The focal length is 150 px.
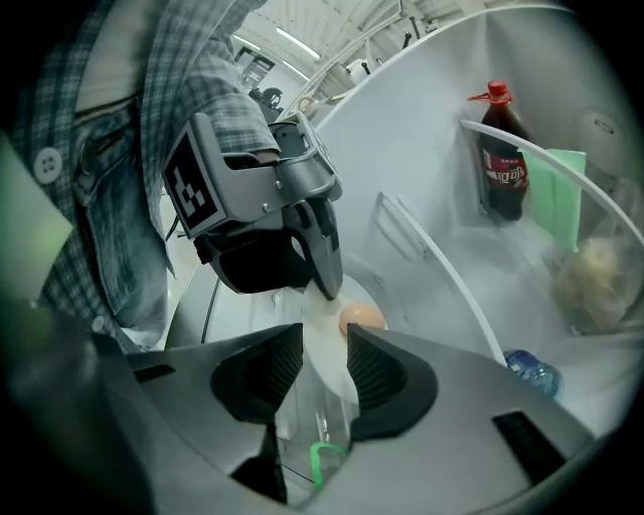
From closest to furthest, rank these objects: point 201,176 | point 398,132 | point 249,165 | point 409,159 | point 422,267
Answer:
point 201,176 < point 249,165 < point 398,132 < point 409,159 < point 422,267

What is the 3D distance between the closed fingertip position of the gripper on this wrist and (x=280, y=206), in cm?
9.1

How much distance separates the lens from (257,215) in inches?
3.63

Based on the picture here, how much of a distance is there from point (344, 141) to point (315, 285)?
196 mm

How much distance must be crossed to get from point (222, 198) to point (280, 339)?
3.06 inches

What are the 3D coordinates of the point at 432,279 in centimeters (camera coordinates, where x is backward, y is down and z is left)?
(-35.9, 6.7, -29.5)

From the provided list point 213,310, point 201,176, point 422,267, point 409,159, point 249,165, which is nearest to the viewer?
point 201,176

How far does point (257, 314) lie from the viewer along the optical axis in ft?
0.939

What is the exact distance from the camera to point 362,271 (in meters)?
0.405

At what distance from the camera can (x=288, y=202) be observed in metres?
0.113

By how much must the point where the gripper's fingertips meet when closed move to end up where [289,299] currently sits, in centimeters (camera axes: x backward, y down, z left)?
(-17.1, 3.2, 5.7)

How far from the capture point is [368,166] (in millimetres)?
214

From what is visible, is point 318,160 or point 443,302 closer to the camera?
point 318,160

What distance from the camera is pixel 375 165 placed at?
0.700ft

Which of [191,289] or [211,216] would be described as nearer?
[211,216]

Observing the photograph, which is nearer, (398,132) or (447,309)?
(398,132)

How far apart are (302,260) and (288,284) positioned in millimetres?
28

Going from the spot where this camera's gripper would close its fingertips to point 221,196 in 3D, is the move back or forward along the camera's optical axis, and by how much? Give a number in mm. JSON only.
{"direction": "back", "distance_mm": 36}

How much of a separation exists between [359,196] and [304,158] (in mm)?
166

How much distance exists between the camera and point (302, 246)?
142 millimetres

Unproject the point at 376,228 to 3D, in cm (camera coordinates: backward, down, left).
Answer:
(-31.0, -5.4, -11.4)

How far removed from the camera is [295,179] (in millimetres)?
109

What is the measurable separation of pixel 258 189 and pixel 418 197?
29.5 centimetres

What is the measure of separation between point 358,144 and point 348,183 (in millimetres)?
62

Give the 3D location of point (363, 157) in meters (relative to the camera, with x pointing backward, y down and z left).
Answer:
(-0.203, -0.146, -0.061)

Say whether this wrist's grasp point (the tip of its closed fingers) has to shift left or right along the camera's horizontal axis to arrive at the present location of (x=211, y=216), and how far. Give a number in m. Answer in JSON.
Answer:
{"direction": "left", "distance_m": 0.060}

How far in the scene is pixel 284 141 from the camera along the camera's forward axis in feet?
0.460
